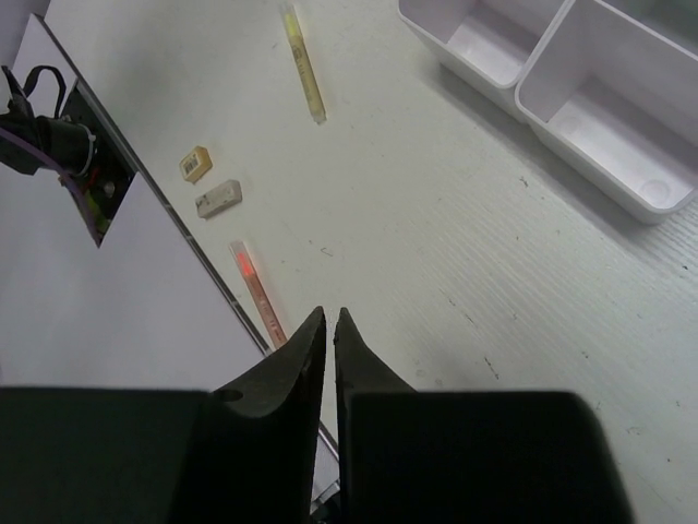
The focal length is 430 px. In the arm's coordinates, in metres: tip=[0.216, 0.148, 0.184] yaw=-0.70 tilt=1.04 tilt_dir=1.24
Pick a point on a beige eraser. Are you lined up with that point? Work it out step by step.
Beige eraser: at (194, 166)
Where the gripper would land if lowered straight down: (471, 302)
Gap right in the picture: about -0.277 m
Gap up in the picture: about 0.133 m
Picture right, in the arm's axes = (cos(yaw), sin(yaw)) = (cos(-0.70), sin(-0.70)) = (0.765, -0.644)
Picture up, in the arm's axes = (-sin(yaw), cos(yaw)) = (0.644, 0.765)
Move = gap right * picture right + gap up * picture up = -0.277 * (0.765, -0.644) + 0.133 * (0.644, 0.765) = (-0.126, 0.280) m
Target = tip + move = (0.216, 0.148) + (-0.126, 0.280) = (0.090, 0.428) m
Length of the move = sqrt((-0.126)^2 + 0.280^2) = 0.307 m
Lined up (within 0.02 m)? 0.307 >= 0.02, so no
